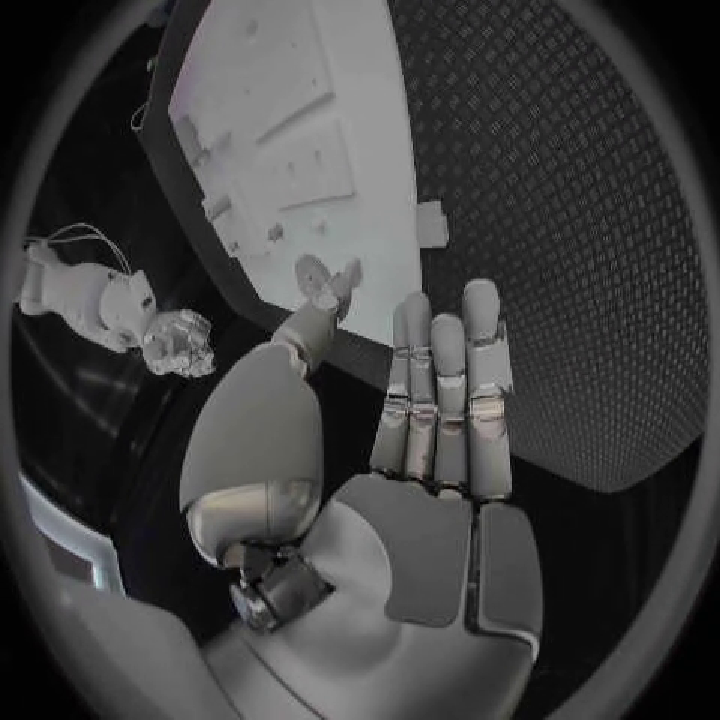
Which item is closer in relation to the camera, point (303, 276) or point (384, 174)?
point (384, 174)

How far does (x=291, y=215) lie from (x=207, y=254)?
0.494 m

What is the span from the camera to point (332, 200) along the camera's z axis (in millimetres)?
164

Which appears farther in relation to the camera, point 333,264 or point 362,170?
point 333,264

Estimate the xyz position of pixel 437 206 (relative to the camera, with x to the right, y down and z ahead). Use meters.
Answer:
(0.054, -0.089, 0.122)

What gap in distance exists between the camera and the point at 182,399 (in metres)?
0.952

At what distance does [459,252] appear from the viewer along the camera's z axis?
141mm

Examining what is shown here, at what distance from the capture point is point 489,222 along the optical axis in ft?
0.366

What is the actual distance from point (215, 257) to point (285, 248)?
39.1 cm

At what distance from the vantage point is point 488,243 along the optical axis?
0.122m

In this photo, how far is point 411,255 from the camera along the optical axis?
163 millimetres

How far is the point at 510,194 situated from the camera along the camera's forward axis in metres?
0.091

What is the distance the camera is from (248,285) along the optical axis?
0.448 metres

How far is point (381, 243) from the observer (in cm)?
17.2

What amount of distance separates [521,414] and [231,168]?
46.2cm

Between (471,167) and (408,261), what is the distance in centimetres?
8.4

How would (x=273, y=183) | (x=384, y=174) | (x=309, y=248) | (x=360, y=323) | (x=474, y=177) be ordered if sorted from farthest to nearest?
(x=360, y=323)
(x=309, y=248)
(x=273, y=183)
(x=384, y=174)
(x=474, y=177)

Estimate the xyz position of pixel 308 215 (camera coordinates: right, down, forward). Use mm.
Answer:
(-57, -126, 191)

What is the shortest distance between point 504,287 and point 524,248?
0.106 ft

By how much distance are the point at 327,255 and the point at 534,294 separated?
0.209m

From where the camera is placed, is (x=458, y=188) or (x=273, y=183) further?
(x=273, y=183)

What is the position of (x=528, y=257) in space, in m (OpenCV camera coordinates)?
(0.120, -0.060, 0.108)

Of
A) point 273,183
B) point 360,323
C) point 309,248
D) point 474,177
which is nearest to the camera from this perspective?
point 474,177
